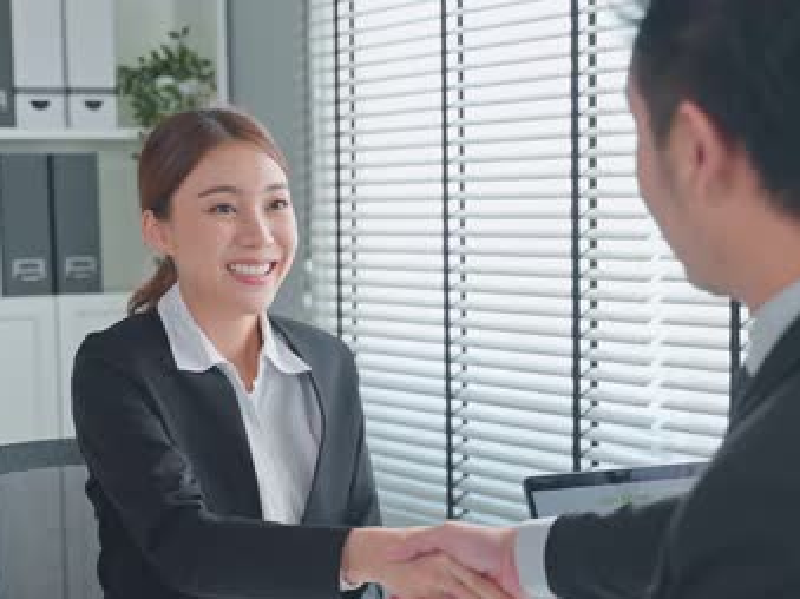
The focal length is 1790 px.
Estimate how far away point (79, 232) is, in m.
4.336
